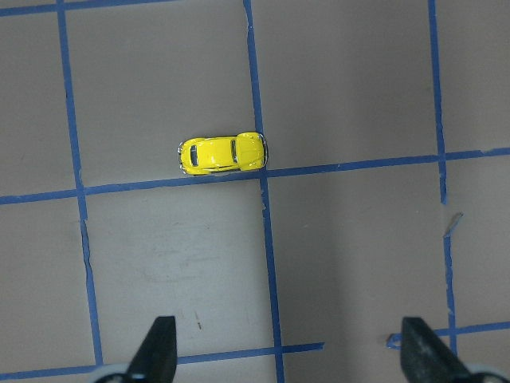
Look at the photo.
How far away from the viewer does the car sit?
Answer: 46.0 centimeters
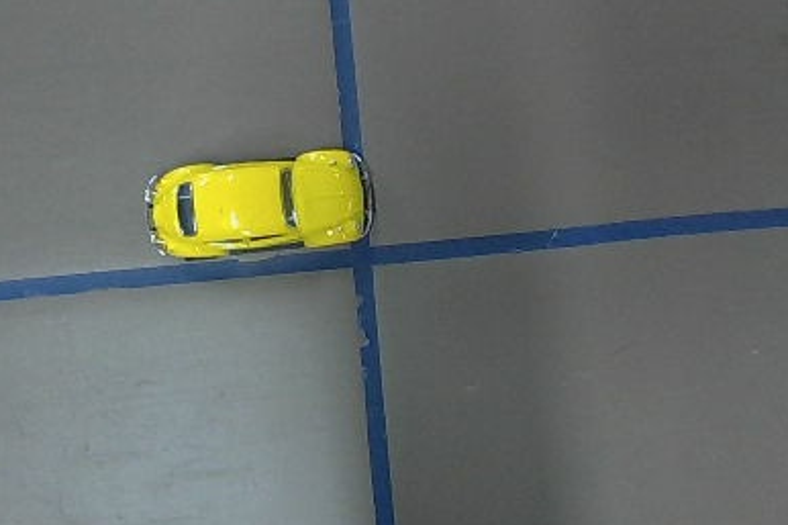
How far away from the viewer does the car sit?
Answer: 46.2 centimeters
